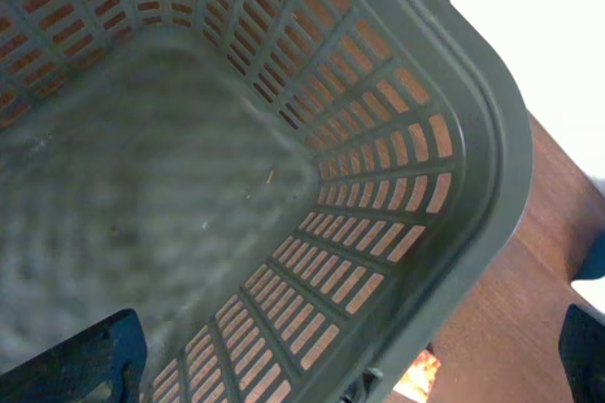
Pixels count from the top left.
Looking at this frame, how far are the fingertips from the grey basket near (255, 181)? Roughly is fine.
about 342 mm
